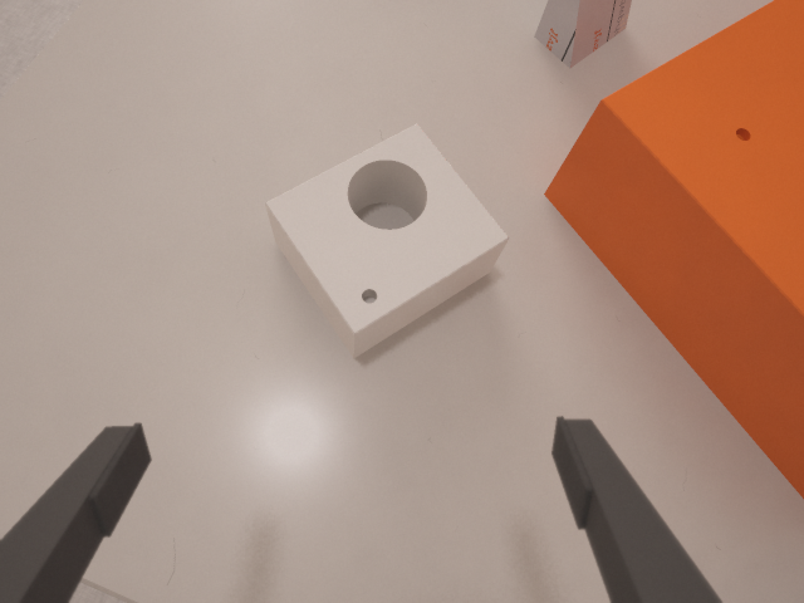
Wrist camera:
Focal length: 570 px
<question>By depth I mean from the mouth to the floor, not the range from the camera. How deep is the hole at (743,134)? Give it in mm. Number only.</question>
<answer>3</answer>
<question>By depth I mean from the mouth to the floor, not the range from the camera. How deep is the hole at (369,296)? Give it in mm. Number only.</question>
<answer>8</answer>
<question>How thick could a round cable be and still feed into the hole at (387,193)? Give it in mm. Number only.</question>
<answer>32</answer>
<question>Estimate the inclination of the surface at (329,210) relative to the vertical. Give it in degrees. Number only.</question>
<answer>90</answer>
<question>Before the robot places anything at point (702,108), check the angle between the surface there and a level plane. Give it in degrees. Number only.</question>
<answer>0</answer>
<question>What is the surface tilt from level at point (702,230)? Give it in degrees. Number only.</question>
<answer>90</answer>
